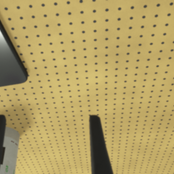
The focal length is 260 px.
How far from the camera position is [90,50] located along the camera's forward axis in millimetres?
262

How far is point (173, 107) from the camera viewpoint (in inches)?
13.57

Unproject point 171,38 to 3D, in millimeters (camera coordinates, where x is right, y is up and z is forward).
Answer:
(79, 46, 256)

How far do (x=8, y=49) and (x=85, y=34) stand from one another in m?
0.073

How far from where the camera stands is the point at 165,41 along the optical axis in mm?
258

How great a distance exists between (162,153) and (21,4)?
1.110 ft

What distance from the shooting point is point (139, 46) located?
0.261 m

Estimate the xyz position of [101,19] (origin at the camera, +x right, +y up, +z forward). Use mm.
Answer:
(13, 60, 234)

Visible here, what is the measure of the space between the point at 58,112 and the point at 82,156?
0.135m

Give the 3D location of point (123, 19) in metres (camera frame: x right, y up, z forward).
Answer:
(0.032, 0.059, 0.236)

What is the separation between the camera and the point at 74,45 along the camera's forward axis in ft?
0.841

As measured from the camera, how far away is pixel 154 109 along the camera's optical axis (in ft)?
1.139

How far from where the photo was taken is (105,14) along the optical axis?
23.1 cm

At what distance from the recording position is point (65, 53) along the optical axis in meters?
0.264

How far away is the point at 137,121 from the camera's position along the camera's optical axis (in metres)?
0.367
